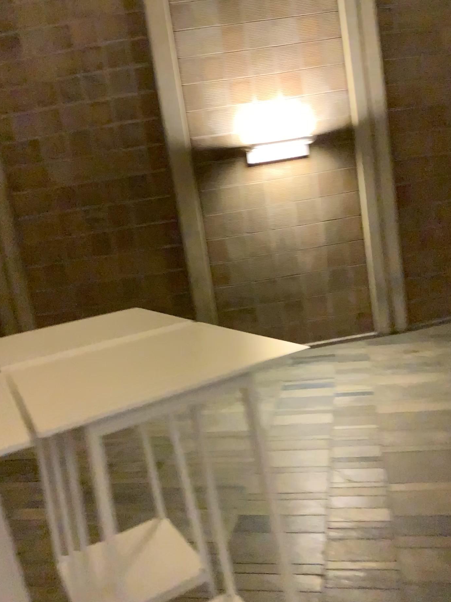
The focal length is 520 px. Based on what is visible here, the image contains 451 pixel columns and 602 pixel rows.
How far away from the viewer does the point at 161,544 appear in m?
1.99

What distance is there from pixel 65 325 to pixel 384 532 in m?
1.66

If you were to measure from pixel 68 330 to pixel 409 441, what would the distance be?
2.27 metres

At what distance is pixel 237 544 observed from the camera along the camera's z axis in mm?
2401

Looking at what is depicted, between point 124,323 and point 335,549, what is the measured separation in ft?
4.55

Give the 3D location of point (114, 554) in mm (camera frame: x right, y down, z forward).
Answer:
(-420, 958, 1988)

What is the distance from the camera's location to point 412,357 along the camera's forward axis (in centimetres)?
473

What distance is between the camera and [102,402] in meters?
1.04

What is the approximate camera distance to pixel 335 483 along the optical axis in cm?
280

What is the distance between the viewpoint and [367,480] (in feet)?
9.16

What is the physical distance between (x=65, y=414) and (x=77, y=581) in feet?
4.15

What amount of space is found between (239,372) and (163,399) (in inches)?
7.0

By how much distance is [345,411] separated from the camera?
3710 millimetres

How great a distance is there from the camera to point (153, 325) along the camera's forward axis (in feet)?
5.45

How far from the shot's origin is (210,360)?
121 centimetres

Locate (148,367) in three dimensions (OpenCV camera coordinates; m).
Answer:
(-0.18, 0.16, 1.24)

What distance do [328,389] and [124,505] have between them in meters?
1.96

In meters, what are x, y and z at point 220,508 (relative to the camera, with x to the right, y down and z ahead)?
(-0.03, 1.05, 2.67)
